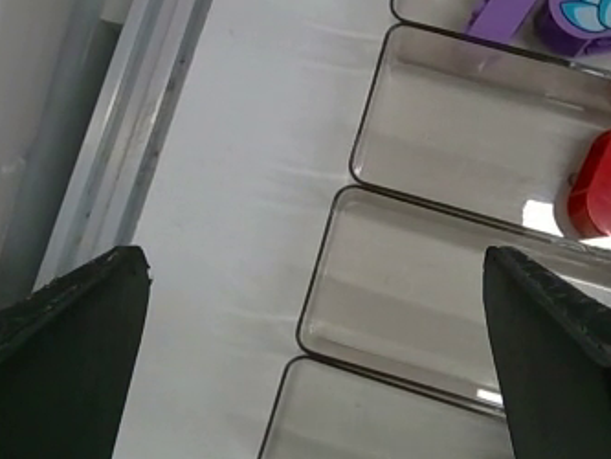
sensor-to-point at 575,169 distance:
37.0 centimeters
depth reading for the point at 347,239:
38.0 centimeters
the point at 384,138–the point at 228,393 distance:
15.7 centimeters
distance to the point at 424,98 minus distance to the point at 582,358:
29.3 centimeters
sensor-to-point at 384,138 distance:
38.1 centimeters
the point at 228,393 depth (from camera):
38.2 centimeters
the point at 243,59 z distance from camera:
39.3 centimeters
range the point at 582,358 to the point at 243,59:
33.2 centimeters
